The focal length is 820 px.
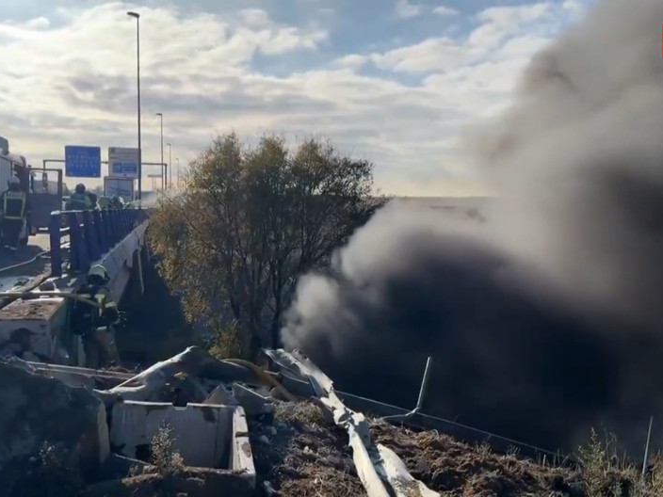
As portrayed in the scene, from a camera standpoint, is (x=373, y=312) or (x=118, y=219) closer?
(x=118, y=219)

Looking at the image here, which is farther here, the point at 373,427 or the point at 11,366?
the point at 373,427

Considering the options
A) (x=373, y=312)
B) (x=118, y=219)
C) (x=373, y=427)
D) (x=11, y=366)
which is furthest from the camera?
(x=373, y=312)

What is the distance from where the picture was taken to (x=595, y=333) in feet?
71.2

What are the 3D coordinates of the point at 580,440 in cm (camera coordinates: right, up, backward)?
(507, -393, -1697)

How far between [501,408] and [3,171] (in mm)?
16750

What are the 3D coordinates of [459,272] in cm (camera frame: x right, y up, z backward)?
(393, -74, -2553)

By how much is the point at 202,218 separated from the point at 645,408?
11.3m

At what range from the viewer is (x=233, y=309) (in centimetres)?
2082

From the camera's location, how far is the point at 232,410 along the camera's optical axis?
18.9 ft

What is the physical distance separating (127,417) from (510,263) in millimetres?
20401

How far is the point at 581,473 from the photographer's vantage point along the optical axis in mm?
6385

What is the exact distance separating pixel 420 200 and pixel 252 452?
115 feet

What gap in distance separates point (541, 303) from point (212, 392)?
1821cm

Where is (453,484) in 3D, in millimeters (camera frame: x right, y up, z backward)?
(889, -1722, -6042)

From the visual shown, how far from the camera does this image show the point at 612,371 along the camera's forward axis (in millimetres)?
20332

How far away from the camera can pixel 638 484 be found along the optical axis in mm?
6209

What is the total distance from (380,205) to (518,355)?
5.30 metres

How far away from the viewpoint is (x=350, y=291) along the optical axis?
23605 mm

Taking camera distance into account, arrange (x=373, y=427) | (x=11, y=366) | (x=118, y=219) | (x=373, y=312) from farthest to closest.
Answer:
(x=373, y=312), (x=118, y=219), (x=373, y=427), (x=11, y=366)

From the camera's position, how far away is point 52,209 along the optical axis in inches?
1195

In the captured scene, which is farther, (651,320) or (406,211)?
(406,211)

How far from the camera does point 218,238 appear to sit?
20.2 metres
